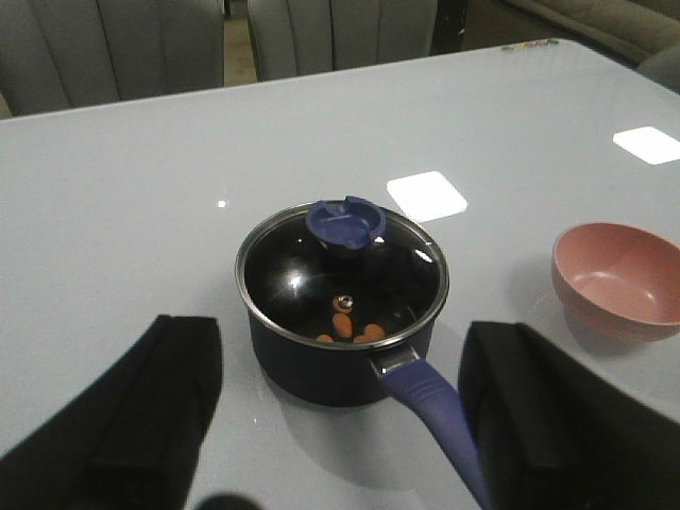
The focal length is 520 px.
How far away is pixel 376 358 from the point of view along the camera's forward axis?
1.201 ft

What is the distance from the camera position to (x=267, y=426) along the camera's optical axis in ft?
1.337

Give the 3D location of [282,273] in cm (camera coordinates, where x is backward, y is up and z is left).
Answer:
(-42.8, -3.5, 4.8)

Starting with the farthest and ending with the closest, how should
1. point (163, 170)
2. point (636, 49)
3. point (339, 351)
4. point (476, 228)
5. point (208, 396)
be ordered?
point (636, 49) → point (163, 170) → point (476, 228) → point (339, 351) → point (208, 396)

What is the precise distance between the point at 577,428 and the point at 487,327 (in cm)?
2.7

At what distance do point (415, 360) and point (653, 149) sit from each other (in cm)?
59.7

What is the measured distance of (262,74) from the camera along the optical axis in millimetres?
1242

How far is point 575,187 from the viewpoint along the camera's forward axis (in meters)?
0.677

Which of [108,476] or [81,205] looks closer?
[108,476]

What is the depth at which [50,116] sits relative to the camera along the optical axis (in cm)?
77.0

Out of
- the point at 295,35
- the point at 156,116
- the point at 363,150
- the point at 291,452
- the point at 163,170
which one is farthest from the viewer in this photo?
the point at 295,35

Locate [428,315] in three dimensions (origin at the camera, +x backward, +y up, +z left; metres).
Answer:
(-0.380, -0.061, -0.064)

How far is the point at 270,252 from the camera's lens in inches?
17.62

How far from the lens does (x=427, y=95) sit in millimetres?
869

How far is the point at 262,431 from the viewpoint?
405mm

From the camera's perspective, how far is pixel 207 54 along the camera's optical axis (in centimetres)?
119.8

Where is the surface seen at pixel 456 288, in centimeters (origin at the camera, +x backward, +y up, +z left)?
(-52.6, -5.8, -11.6)

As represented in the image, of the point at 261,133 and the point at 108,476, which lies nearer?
the point at 108,476

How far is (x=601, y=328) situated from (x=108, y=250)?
1.600 ft

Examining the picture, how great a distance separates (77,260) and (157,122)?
294 mm

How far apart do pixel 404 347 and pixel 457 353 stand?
11.3cm

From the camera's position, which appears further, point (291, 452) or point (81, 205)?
point (81, 205)

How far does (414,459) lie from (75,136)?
622mm
